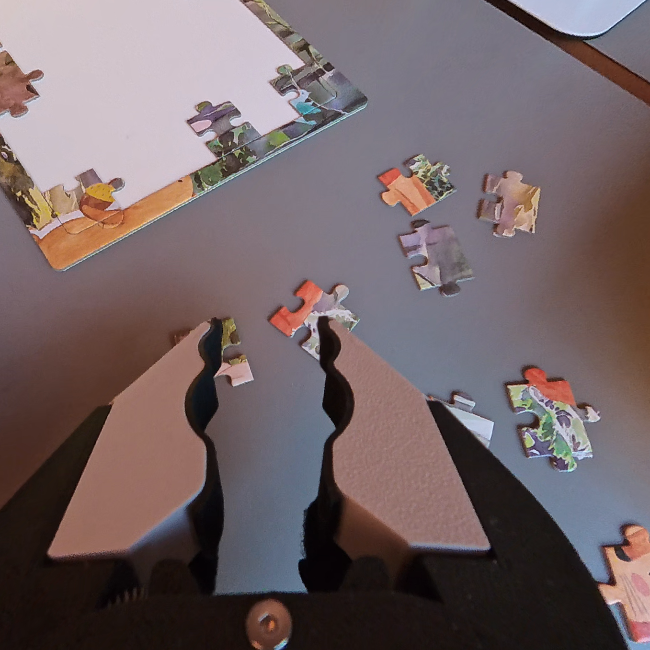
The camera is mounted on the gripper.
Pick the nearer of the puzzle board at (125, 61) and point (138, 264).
point (138, 264)

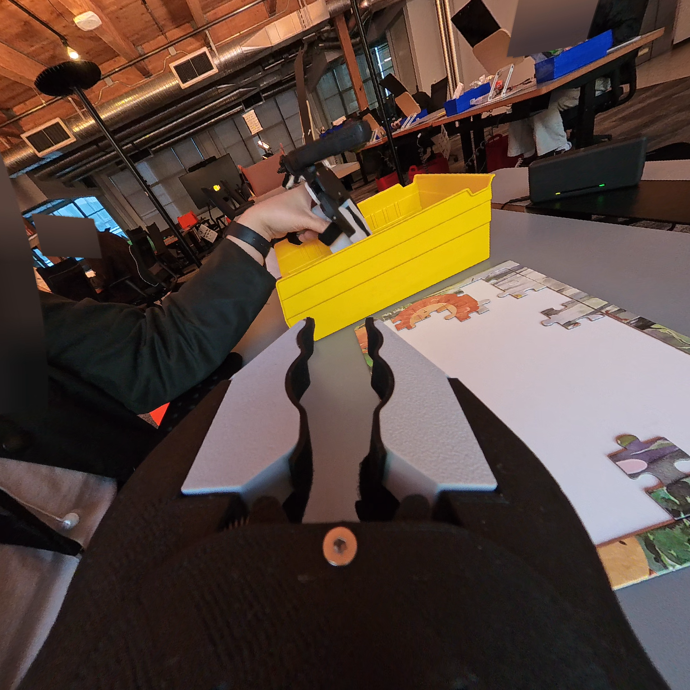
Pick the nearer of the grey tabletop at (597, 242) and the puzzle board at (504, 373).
puzzle board

